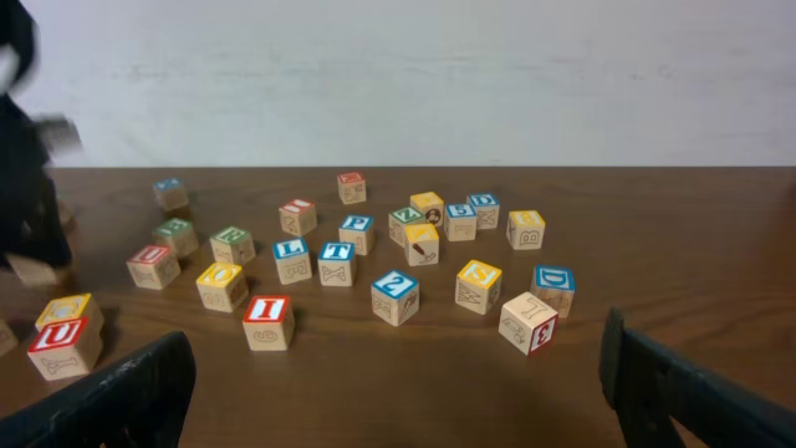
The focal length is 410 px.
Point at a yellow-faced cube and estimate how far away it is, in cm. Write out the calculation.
Position in the image: (479, 278)
Endpoints: (468, 309), (487, 264)
Size in pixels = sqrt((487 - 468)^2 + (309 - 264)^2) = 49 px
True size ≈ 4.2 cm
Distance from the camera = focal length * true size / size in pixels = 410 * 4.2 / 49 = 35.1 cm
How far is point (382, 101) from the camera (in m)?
0.578
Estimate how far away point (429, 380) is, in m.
0.293
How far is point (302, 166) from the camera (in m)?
0.635
